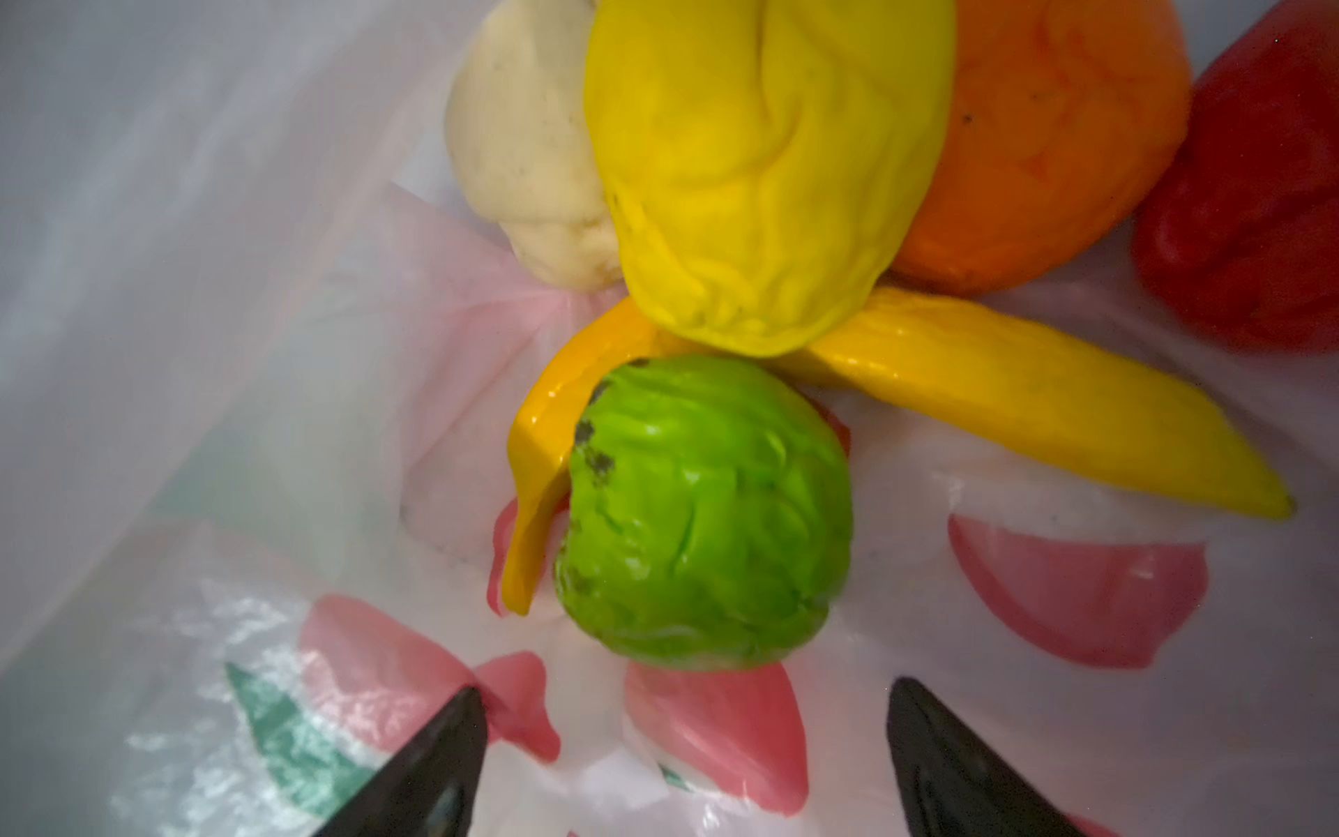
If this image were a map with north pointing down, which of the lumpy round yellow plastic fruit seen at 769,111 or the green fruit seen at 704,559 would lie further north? The green fruit
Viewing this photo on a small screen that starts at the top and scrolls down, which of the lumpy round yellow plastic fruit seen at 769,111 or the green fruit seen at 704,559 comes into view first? The lumpy round yellow plastic fruit
